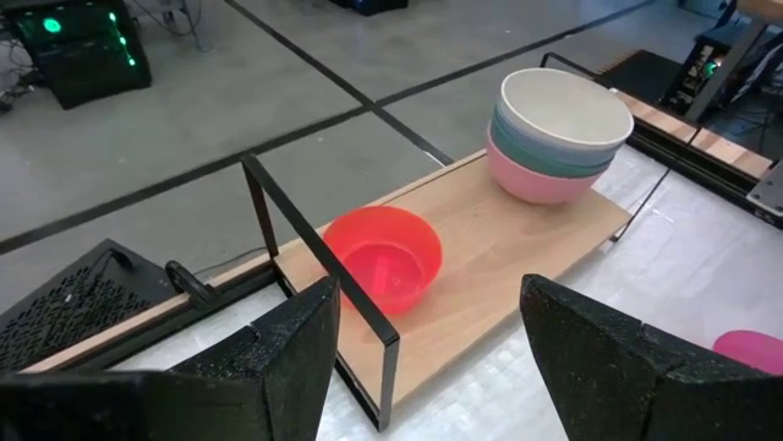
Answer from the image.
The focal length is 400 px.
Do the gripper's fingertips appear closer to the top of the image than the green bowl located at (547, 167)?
No.

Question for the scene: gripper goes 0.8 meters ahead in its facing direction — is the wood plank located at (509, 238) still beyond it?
No.

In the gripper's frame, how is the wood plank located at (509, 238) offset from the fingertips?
Right by 0.123 meters / down by 0.120 meters / forward by 0.338 meters.

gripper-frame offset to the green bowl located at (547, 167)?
Right by 0.154 meters / down by 0.033 meters / forward by 0.329 meters.

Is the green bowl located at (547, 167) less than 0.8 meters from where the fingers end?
Yes.

